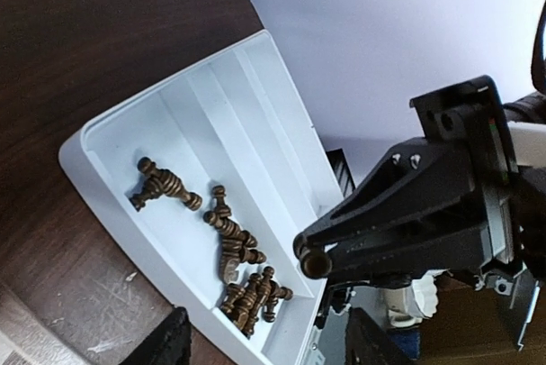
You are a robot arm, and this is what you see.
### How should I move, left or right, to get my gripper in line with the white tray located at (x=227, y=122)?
Left.

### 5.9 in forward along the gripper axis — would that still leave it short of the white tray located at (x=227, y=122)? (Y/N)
Y.

